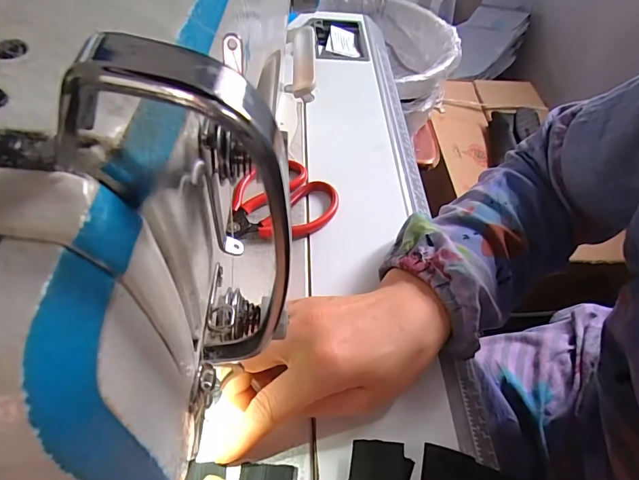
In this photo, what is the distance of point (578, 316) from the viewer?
0.497 m

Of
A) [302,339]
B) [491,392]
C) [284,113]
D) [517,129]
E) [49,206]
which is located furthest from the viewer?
[517,129]

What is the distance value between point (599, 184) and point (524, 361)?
224mm

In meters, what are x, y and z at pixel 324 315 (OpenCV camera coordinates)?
(0.003, 0.046, 0.254)

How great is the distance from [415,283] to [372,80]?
1.053 ft

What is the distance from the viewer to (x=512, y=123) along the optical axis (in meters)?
1.098

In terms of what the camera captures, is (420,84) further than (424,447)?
Yes

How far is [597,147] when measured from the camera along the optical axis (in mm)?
324

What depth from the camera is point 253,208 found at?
37.7 cm

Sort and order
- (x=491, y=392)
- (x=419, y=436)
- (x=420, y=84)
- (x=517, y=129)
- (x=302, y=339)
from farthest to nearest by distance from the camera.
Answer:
1. (x=517, y=129)
2. (x=420, y=84)
3. (x=491, y=392)
4. (x=419, y=436)
5. (x=302, y=339)

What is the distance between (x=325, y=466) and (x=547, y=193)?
0.277m

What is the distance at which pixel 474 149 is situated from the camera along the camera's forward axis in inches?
42.66

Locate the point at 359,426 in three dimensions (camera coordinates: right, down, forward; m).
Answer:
(0.026, 0.119, 0.267)

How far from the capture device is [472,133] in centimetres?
112.6

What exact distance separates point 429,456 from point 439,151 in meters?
0.865

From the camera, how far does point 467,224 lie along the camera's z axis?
33.6 centimetres

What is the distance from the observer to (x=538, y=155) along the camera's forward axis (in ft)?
1.238

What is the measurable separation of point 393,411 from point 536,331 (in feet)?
1.041

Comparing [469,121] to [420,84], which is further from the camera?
[469,121]

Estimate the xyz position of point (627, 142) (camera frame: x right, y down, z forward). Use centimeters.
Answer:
(21.9, -6.9, 30.7)

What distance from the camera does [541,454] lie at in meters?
0.395

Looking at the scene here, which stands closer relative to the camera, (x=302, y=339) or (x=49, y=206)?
(x=49, y=206)

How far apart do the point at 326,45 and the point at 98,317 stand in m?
0.585
